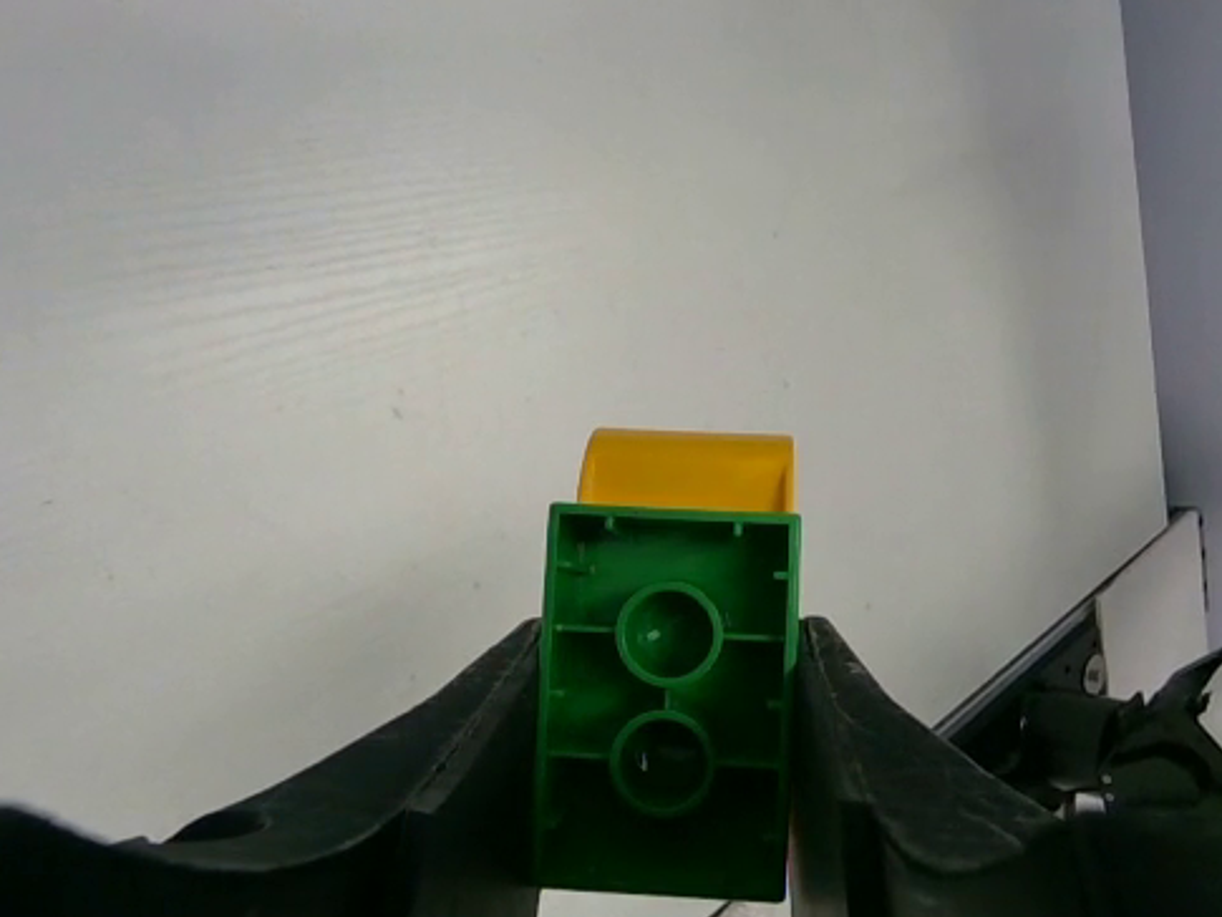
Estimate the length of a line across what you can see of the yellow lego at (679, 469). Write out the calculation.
True size ≈ 3.2 cm
Edge pixels: (584, 466), (795, 474)
Size in pixels = √((795 − 584)² + (474 − 466)²) = 211 px
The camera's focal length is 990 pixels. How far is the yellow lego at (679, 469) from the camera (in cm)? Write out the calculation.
Distance from the camera = focal length × true size ÷ size in pixels = 990 × 3.2 ÷ 211 = 15.0 cm
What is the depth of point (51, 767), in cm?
26.9
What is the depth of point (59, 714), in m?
0.27
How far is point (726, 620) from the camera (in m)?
0.13
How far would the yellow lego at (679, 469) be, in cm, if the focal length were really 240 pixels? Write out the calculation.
Distance from the camera = focal length × true size ÷ size in pixels = 240 × 3.2 ÷ 211 = 3.6 cm
